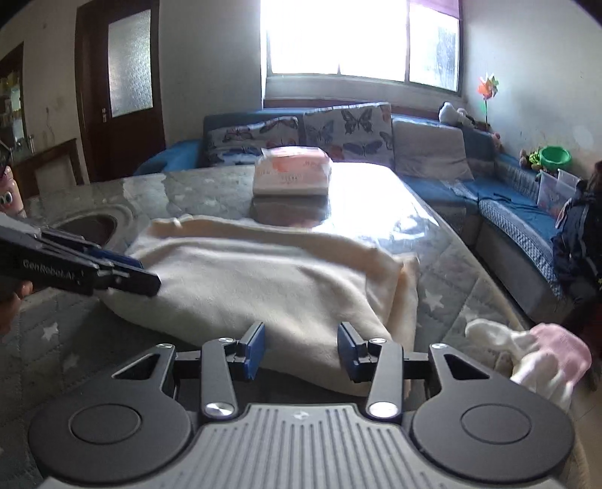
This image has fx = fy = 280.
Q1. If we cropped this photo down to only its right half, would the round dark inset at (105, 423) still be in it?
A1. no

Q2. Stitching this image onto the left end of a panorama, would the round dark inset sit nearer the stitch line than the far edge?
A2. no

